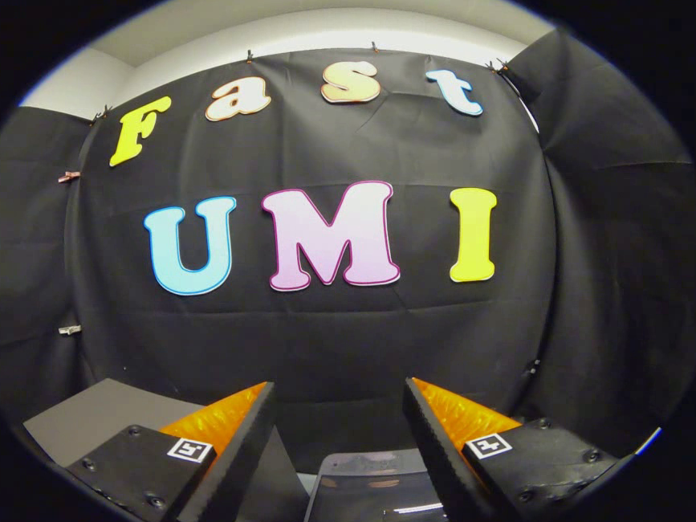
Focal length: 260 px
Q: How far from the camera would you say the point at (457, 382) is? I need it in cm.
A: About 63.5 centimeters.
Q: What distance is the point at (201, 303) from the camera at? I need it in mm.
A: 644 millimeters from the camera.
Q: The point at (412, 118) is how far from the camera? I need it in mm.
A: 608 millimeters or so.
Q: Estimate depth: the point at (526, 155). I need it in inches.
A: Looks like 23.8 inches.
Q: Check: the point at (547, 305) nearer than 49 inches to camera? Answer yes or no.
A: Yes
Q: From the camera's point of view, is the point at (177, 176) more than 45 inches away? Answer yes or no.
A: No
